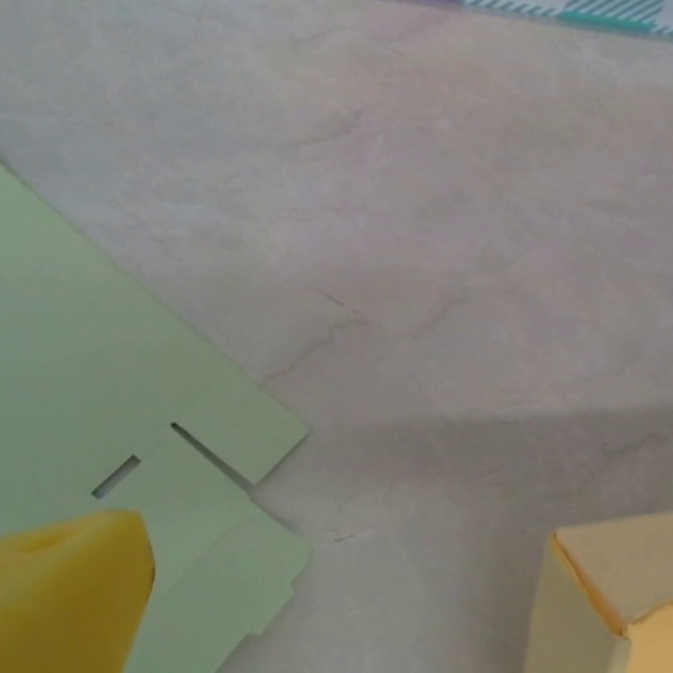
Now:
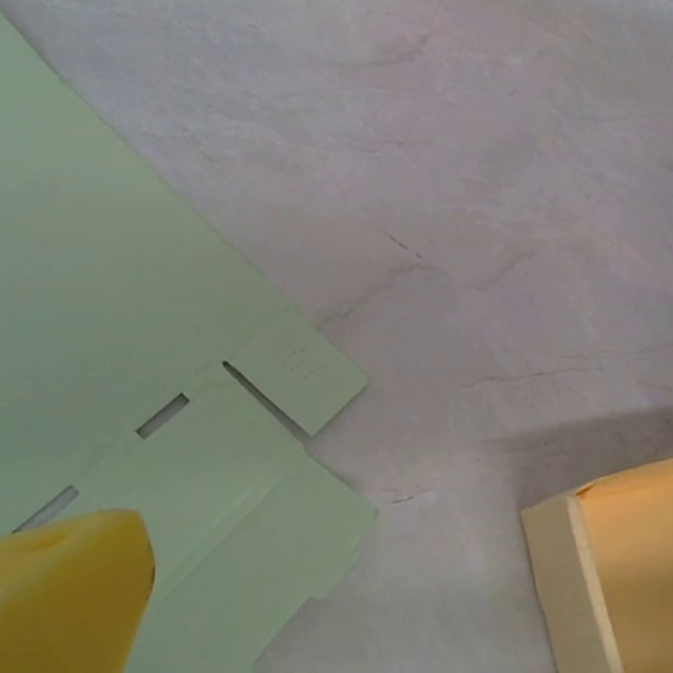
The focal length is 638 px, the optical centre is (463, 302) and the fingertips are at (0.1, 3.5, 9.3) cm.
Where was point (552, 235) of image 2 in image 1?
[484, 280]
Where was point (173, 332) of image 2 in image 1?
[126, 400]
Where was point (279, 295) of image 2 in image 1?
[223, 358]
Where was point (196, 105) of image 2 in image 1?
[146, 195]
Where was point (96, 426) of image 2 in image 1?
[54, 491]
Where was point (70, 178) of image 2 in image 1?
[32, 271]
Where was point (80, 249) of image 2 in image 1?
[40, 334]
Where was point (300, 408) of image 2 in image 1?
[243, 460]
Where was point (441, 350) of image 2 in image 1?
[378, 396]
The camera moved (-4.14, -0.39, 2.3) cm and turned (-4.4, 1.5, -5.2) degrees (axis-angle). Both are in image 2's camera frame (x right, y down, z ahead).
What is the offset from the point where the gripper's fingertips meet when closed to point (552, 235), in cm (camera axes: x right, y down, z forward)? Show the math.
Match in image 1: (484, 280)
Lens distortion: small
Without the rotation = (484, 280) rotated by (4.4, -1.5, 5.2) degrees = (472, 232)
Disparity in x = 472 - 552 = -80 px
Pixels from centre = 472 - 463 = 9 px
Depth = (focal length * move right - pixels from centre * move ahead) / disparity = (638 * (-4.14) - 9 * 2.3) / (-80) = (-2641.32 - 20.7) / (-80) = -2662.02 / (-80) = 33.3 cm
Right of the camera = (x - centre x) * depth / focal length = (552 - 463) * 33.3 / 638 = 4.6 cm
Down from the camera = (y - centre y) * depth / focal length = (235 - 302) * 33.3 / 638 = -3.5 cm
From the fingertips = (right, down, depth) - fingertips = (4.6, -3.5, 33.3) - (0.1, 3.5, 9.3) = (4.5, -7.0, 24.0) cm
Would closing now pinch that exact spot? no
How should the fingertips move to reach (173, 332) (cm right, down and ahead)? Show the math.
Match in image 1: (126, 400)
Lens distortion: small
Without the rotation = (126, 400) rotated by (4.4, -1.5, 5.2) degrees = (101, 320)
Disparity in x = 101 - 173 = -72 px
Pixels from centre = 101 - 463 = -362 px
Depth = (focal length * move right - pixels from centre * move ahead) / disparity = (638 * (-4.14) - (-362) * 2.3) / (-72) = (-2641.32 - (-832.6)) / (-72) = -1808.72 / (-72) = 25.1 cm
Right of the camera = (x - centre x) * depth / focal length = (173 - 463) * 25.1 / 638 = -11.4 cm
Down from the camera = (y - centre y) * depth / focal length = (332 - 302) * 25.1 / 638 = 1.2 cm
From the fingertips = (right, down, depth) - fingertips = (-11.4, 1.2, 25.1) - (0.1, 3.5, 9.3) = (-11.5, -2.3, 15.8) cm
Would closing now pinch that exact spot? no
